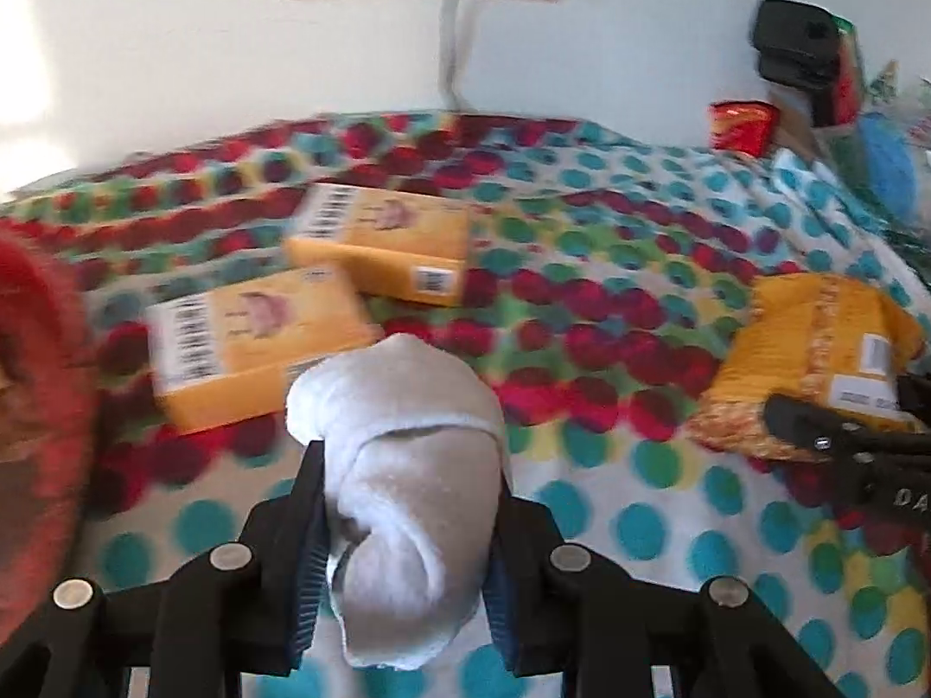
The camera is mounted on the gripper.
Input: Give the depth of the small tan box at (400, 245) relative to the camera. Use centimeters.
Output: 24.3 centimeters
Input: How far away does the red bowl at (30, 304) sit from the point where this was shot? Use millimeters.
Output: 247 millimeters
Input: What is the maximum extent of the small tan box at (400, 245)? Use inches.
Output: 3.3 inches
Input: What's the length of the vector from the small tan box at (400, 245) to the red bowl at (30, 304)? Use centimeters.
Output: 20.9 centimeters
